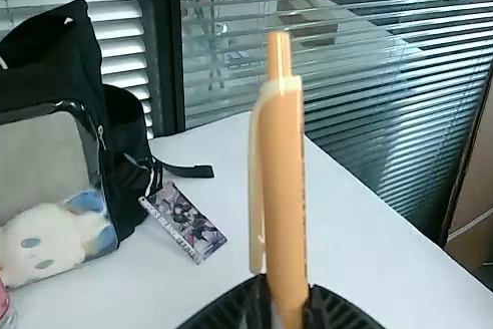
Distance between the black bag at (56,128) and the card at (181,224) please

6.6in

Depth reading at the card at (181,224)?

20.4in

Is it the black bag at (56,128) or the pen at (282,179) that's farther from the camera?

the black bag

